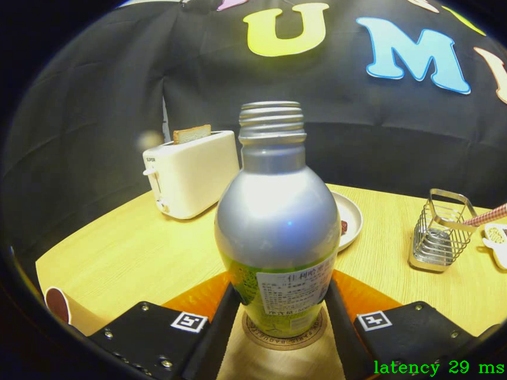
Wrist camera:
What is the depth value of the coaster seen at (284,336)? 4.7 in
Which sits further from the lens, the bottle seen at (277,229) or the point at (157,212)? the point at (157,212)
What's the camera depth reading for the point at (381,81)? 13.3 in
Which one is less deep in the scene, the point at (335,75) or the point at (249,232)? the point at (249,232)
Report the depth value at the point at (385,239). 9.7 in
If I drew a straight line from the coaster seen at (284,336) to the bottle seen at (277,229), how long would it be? 5.5 in
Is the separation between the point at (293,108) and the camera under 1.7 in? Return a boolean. false
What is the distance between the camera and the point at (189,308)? 3.3 in
